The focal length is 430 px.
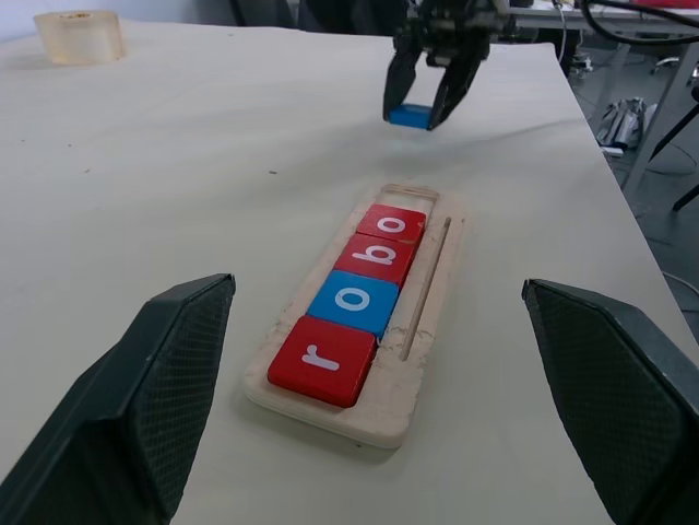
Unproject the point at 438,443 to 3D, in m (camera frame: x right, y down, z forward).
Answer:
(0.028, 0.056, 0.135)

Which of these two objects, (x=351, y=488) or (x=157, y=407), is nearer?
(x=157, y=407)

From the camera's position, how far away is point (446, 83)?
31.2cm

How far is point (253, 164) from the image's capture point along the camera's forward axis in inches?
11.56

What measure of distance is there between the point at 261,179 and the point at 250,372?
159 millimetres

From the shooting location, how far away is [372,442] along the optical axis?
0.132m

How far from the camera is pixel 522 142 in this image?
1.070 ft

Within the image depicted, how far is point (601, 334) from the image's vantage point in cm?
7.3

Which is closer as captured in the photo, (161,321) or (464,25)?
(161,321)

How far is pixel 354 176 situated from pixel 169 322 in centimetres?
22.5

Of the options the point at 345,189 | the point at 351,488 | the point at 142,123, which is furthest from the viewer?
the point at 142,123

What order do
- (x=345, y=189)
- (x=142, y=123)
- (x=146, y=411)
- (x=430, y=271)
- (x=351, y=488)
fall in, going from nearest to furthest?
(x=146, y=411) → (x=351, y=488) → (x=430, y=271) → (x=345, y=189) → (x=142, y=123)

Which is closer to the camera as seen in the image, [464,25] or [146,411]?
[146,411]

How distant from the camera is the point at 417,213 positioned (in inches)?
9.01

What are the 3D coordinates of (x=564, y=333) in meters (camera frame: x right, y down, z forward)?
(0.043, 0.014, 0.085)

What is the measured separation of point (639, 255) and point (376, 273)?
144 mm

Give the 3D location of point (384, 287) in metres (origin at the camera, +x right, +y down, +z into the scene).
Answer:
(0.015, 0.009, 0.177)

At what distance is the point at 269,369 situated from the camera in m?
0.142

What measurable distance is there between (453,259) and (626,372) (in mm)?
135

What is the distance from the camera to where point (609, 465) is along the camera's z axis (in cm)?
7.0

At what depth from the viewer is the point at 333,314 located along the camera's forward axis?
6.44 inches

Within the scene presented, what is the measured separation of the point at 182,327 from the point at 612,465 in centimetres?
7.4
